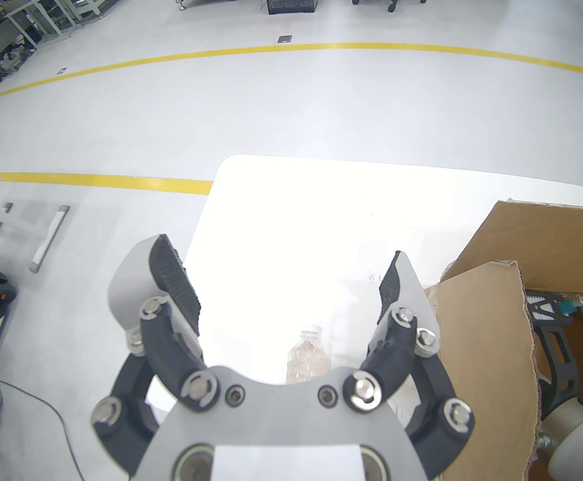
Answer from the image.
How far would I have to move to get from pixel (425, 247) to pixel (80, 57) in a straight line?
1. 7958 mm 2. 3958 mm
2. 3958 mm
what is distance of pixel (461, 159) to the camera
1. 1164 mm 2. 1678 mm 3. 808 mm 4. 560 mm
1. 1164 mm
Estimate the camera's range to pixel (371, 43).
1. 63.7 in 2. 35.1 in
1. 63.7 in
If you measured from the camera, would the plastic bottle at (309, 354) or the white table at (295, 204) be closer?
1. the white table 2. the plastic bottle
2. the plastic bottle
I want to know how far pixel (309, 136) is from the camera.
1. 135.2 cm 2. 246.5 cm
1. 135.2 cm
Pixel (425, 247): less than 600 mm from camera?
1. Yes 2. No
1. Yes
